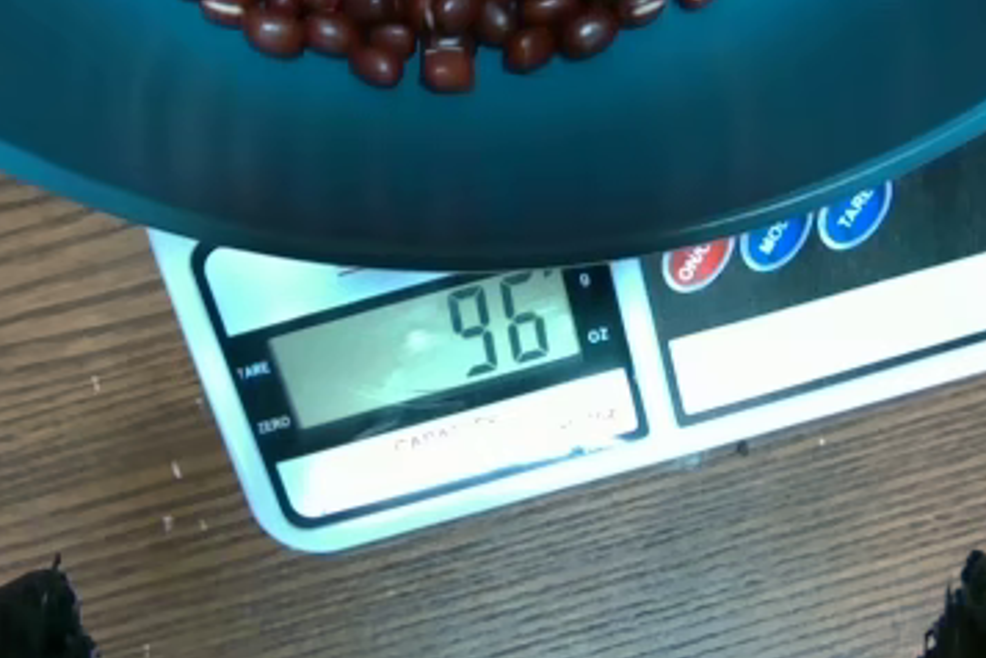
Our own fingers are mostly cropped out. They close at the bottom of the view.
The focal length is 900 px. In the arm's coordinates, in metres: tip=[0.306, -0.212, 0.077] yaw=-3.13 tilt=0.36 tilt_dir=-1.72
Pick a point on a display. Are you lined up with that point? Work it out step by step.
Display: pixel (484, 330)
Going straight down, the gripper lands at: (500, 457)
Error right in the picture ≈ -0.004 m
Error up in the picture ≈ 0.024 m
Picture right, in the arm's axes = (cos(yaw), sin(yaw)) = (cos(-3.13), sin(-3.13)) = (-1.000, -0.012)
Picture up, in the arm's axes = (-sin(yaw), cos(yaw)) = (0.012, -1.000)
Move = error right × picture right + error up × picture up = -0.004 × (-1.000, -0.012) + 0.024 × (0.012, -1.000) = (0.004, -0.024) m
New position = tip + move = (0.306, -0.212) + (0.004, -0.024) = (0.310, -0.236) m
Distance to move = √(0.004² + (-0.024)²) = 0.024 m
Lined up (within 0.02 m)? 0.024 ≥ 0.02, so no
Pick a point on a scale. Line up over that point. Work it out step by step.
Scale: pixel (429, 393)
Going straight down, the gripper lands at: (500, 457)
Error right in the picture ≈ -0.013 m
Error up in the picture ≈ 0.012 m
Picture right, in the arm's axes = (cos(yaw), sin(yaw)) = (cos(-3.13), sin(-3.13)) = (-1.000, -0.012)
Picture up, in the arm's axes = (-sin(yaw), cos(yaw)) = (0.012, -1.000)
Move = error right × picture right + error up × picture up = -0.013 × (-1.000, -0.012) + 0.012 × (0.012, -1.000) = (0.013, -0.012) m
New position = tip + move = (0.306, -0.212) + (0.013, -0.012) = (0.319, -0.224) m
Distance to move = √(0.013² + (-0.012)²) = 0.018 m
Already lined up (within 0.02 m)? 0.018 < 0.02, so yes
